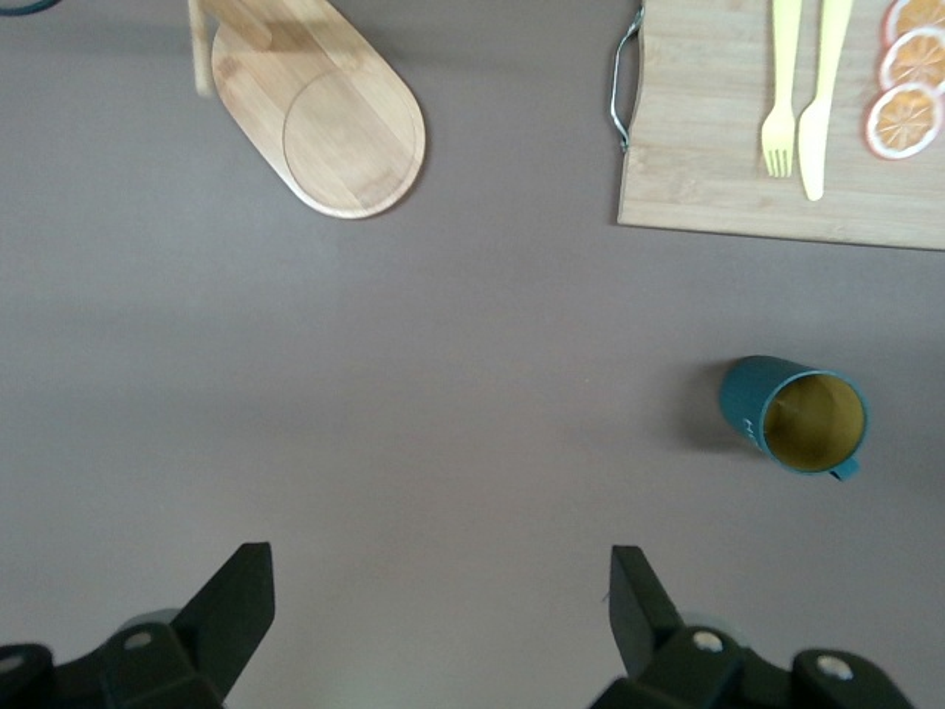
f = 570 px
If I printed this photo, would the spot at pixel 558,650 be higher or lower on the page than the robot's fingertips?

lower

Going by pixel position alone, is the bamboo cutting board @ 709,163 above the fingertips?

yes

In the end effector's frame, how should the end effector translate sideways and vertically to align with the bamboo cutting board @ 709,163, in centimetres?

right by 20.8 cm, up by 20.2 cm

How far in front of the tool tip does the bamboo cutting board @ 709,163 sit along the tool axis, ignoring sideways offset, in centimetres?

34.1 cm

